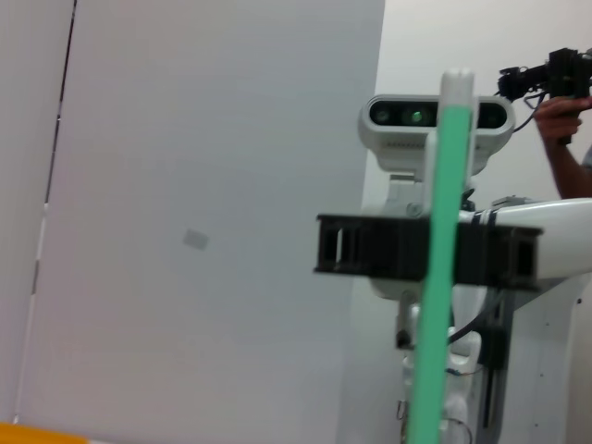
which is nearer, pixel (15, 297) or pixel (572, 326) pixel (15, 297)
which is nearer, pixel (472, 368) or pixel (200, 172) pixel (200, 172)
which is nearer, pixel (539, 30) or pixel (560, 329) pixel (560, 329)
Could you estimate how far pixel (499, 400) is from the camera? 1.9 m
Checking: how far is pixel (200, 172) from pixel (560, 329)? 1.5 m
